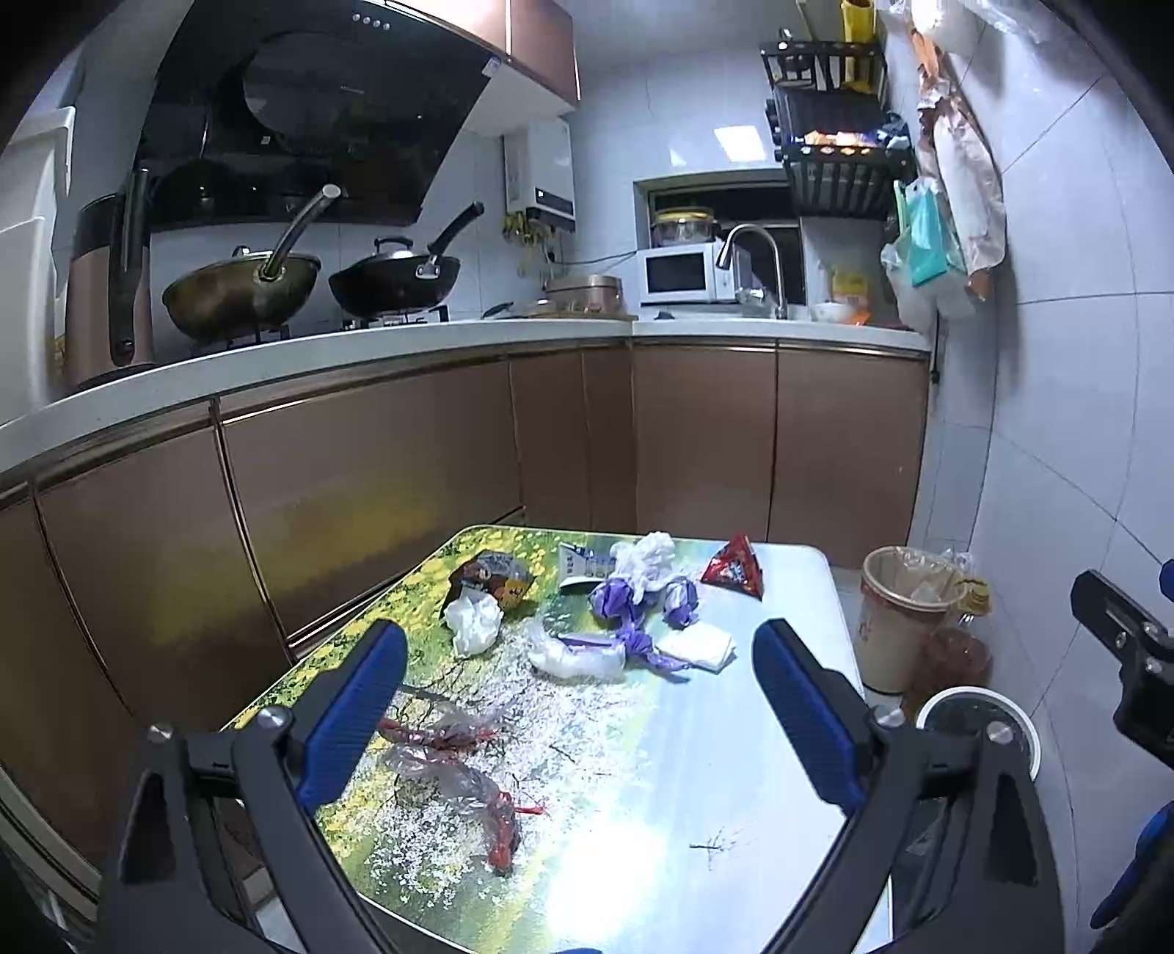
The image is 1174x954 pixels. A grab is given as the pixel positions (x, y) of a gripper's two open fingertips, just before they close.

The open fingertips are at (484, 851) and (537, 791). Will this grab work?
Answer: No

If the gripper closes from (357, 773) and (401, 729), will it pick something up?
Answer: No

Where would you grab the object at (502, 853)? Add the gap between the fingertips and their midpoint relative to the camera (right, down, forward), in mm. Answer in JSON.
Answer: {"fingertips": [[429, 807], [485, 765]], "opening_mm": 56, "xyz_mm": [-91, 215, 273]}

